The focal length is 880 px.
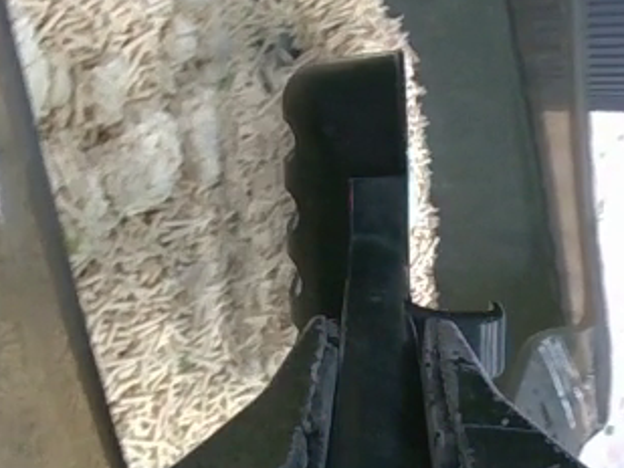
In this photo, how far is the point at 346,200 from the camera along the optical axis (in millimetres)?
188

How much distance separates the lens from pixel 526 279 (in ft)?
1.092

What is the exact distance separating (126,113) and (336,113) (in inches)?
2.08

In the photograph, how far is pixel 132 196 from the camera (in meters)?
0.211

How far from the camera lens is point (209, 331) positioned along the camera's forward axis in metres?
0.239

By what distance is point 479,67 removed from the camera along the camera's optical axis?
0.308 metres

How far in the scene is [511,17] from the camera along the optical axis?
29.3cm

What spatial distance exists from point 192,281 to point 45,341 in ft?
0.158

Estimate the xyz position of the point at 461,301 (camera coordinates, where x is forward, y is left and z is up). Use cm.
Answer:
(35.9, -6.2, -2.8)

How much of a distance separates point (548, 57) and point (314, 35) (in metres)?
0.078

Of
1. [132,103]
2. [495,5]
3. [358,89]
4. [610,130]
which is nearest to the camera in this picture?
[358,89]

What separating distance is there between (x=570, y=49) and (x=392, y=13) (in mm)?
69

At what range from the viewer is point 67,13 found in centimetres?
19.6

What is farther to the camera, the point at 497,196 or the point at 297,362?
the point at 497,196

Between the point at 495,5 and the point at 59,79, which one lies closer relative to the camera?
the point at 59,79

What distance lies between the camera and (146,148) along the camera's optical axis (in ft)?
0.706

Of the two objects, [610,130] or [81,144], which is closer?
[81,144]

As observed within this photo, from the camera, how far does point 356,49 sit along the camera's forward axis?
305mm

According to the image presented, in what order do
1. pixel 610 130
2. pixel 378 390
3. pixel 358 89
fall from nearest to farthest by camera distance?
pixel 378 390, pixel 358 89, pixel 610 130

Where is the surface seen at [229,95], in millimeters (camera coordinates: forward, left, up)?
(243, 22, 38)

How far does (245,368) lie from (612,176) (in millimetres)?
445

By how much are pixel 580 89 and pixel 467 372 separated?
0.618 feet

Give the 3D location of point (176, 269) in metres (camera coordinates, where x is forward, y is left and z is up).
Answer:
(0.227, 0.034, -0.009)
